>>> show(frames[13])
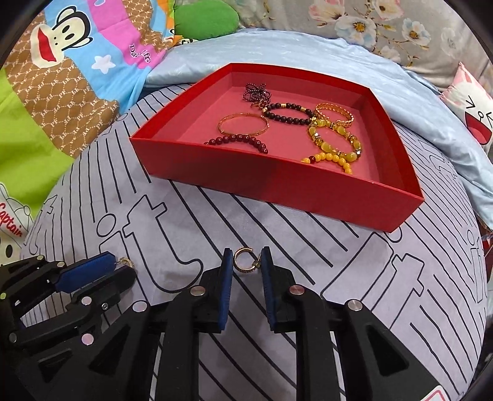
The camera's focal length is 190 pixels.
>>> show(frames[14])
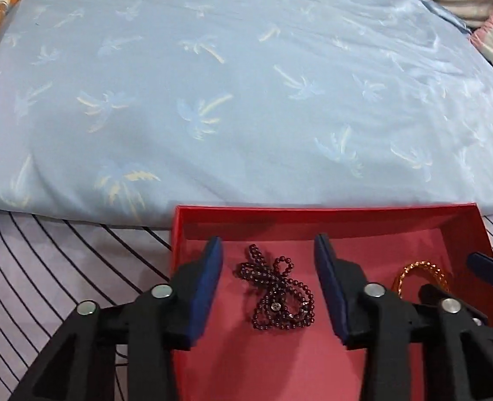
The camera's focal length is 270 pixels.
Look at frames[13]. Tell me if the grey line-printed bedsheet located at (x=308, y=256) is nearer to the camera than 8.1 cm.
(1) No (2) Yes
(1) No
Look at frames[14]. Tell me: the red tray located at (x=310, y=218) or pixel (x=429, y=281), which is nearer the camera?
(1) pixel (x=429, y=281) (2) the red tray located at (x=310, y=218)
(2) the red tray located at (x=310, y=218)
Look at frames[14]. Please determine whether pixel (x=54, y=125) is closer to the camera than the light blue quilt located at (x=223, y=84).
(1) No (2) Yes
(2) Yes
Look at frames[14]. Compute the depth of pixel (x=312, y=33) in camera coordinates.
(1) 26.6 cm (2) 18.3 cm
(1) 26.6 cm
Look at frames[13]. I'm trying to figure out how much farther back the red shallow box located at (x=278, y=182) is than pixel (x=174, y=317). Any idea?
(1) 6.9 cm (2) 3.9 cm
(1) 6.9 cm
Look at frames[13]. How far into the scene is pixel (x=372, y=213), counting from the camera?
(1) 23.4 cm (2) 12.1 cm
(2) 12.1 cm
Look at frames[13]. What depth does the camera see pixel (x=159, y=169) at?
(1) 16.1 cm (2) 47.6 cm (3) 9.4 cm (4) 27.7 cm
(1) 16.1 cm
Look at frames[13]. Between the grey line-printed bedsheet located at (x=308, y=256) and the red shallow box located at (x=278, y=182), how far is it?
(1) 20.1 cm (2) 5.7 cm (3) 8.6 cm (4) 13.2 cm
(2) 5.7 cm
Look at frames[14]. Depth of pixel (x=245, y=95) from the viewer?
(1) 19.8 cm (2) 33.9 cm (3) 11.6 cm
(1) 19.8 cm
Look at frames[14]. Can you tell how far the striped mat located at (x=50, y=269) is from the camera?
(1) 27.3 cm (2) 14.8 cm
(2) 14.8 cm
